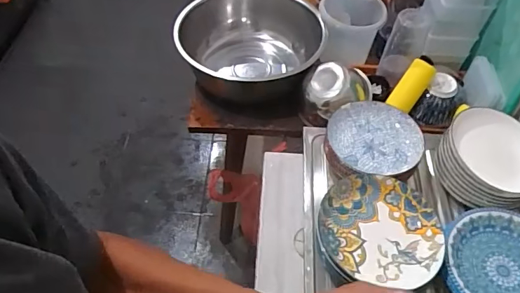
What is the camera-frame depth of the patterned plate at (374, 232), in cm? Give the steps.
Edges: (318, 232), (443, 232)
Actual size parallel to the image plane ≈ 22.8 cm
Size in the image = 443 - 318 = 125 px
Focal length ≈ 430 px
Distance = focal length × actual size / size in the image = 430 × 22.8 / 125 = 78.4 cm
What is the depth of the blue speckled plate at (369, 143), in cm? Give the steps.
Edges: (325, 138), (424, 138)
Actual size parallel to the image plane ≈ 21.1 cm
Size in the image = 424 - 325 = 99 px
Distance = focal length × actual size / size in the image = 430 × 21.1 / 99 = 91.6 cm
